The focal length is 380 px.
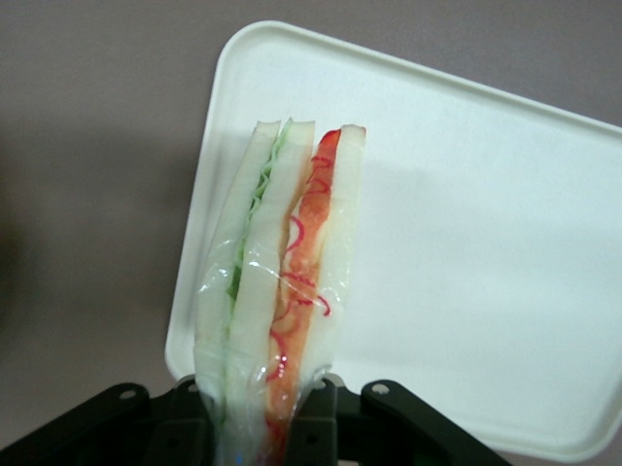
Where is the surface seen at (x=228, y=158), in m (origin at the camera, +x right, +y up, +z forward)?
(-0.057, 0.053, 0.254)

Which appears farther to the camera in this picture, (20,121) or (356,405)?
(20,121)

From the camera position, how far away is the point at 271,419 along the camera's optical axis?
106 millimetres

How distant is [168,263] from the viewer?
27.4cm

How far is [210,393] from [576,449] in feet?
1.183

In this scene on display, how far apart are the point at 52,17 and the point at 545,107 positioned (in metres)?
0.320

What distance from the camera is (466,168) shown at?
0.261 meters

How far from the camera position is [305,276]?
129mm

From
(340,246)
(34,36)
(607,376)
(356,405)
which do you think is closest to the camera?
(356,405)

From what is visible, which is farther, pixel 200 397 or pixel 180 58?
pixel 180 58

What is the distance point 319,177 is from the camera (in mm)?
154

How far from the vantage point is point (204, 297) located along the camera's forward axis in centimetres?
12.7

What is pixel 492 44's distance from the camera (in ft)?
0.794

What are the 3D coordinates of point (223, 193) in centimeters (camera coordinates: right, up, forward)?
(-6.2, 3.1, 25.9)

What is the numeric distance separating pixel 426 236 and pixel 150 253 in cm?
20.0

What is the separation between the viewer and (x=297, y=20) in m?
0.235

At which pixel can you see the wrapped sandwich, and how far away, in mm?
(283,282), 127 mm

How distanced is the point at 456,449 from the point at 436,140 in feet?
0.685
